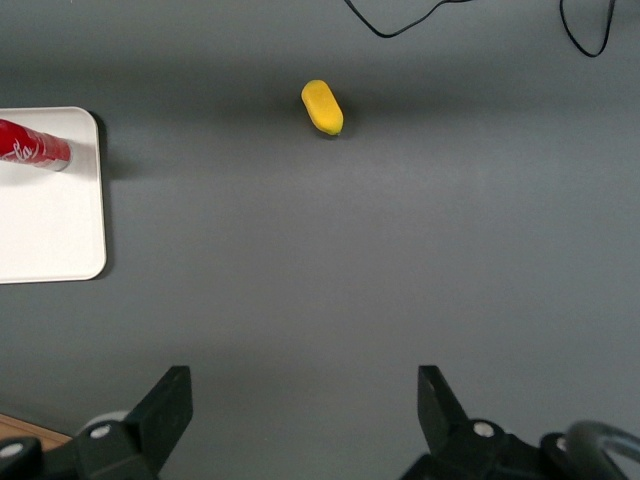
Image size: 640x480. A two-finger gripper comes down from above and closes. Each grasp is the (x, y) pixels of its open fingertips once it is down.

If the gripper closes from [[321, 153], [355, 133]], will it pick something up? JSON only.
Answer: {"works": false, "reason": "misses"}

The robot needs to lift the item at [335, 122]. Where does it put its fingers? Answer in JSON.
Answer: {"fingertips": [[304, 121], [339, 102]]}

